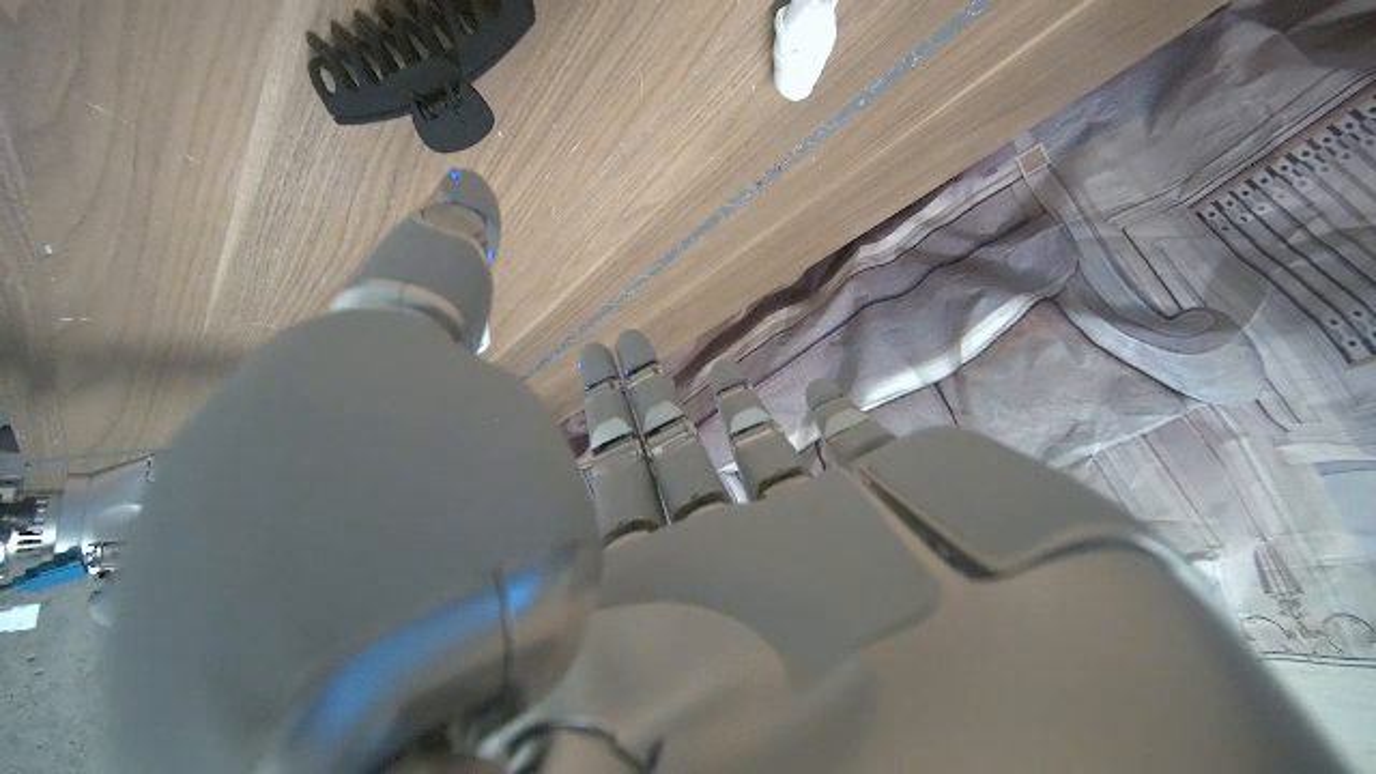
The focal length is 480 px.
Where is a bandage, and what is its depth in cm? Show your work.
Position in the image: (803, 44)
Endpoints: (772, 50), (830, 50)
Span in the image = 830 − 772 = 58 px
Actual span ≈ 3.5 cm
Depth = focal length × actual span / span in the image = 480 × 3.5 / 58 = 29.0 cm
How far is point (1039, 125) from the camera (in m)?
0.547
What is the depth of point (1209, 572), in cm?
46.1
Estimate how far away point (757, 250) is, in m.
0.599
